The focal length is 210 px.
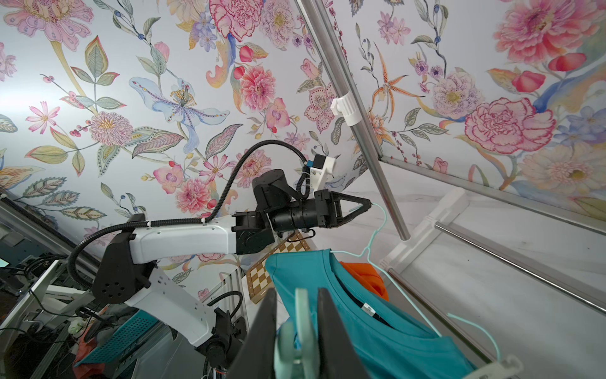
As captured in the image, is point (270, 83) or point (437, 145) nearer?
point (437, 145)

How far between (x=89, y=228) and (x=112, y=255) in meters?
0.50

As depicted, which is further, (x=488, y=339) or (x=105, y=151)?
(x=105, y=151)

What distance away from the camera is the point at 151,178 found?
2.261ft

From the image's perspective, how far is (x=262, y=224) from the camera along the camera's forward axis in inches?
15.58

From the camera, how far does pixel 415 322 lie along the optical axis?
33.6cm

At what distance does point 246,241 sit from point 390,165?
0.65 metres

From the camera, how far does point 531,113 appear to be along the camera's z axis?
40.2 cm

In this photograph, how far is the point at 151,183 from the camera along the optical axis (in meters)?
0.69

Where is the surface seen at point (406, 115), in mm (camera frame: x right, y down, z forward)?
(350, -198, 672)

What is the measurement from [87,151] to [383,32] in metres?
0.89

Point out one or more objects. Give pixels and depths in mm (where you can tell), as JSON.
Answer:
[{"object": "mint clothespin", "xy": [301, 315], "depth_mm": 78}, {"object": "thin mint wire hanger", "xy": [371, 242]}]

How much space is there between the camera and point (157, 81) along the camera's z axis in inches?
24.49

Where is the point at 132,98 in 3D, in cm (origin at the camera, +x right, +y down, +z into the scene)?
(-47.4, -22.5, 61.2)

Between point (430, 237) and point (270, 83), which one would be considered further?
point (270, 83)

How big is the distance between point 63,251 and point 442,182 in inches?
45.35

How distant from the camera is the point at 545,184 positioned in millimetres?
450

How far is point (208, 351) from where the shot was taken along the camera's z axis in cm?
48.6
